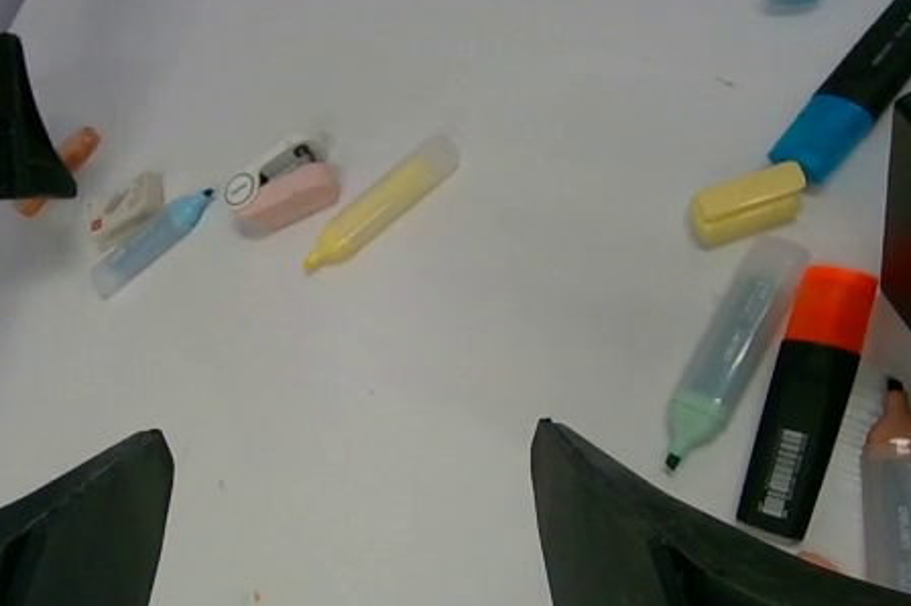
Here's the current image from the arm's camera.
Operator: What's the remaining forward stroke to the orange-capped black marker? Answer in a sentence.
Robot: That'd be 10.5 centimeters.
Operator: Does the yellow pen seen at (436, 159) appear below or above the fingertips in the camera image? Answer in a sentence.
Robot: The yellow pen seen at (436, 159) appears above the fingertips in the camera image.
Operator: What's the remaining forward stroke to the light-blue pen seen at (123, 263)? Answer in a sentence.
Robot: That'd be 29.5 centimeters.
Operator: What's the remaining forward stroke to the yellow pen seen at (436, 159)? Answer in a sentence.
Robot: That'd be 26.7 centimeters.
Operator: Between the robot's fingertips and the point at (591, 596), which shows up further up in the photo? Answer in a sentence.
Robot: In the photo, the robot's fingertips appear further up.
